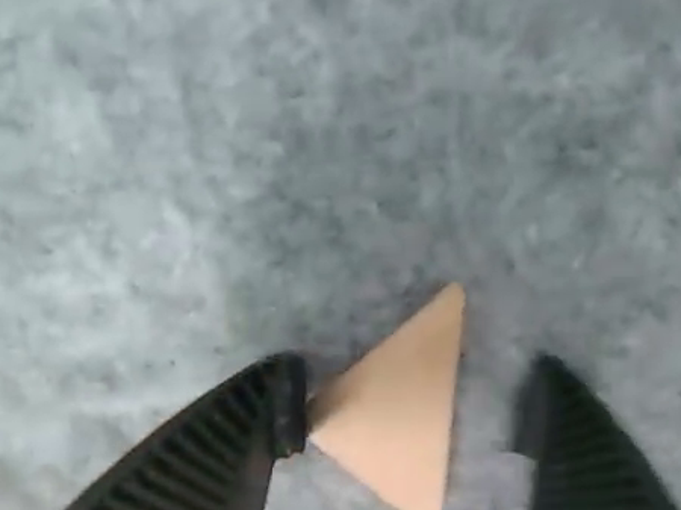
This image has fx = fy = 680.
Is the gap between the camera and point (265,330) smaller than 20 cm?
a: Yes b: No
a: Yes

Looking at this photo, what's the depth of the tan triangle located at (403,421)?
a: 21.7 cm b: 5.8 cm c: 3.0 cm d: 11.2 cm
d: 11.2 cm

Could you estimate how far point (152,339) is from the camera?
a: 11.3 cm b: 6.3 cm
a: 11.3 cm

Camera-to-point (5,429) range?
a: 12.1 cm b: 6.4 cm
a: 12.1 cm

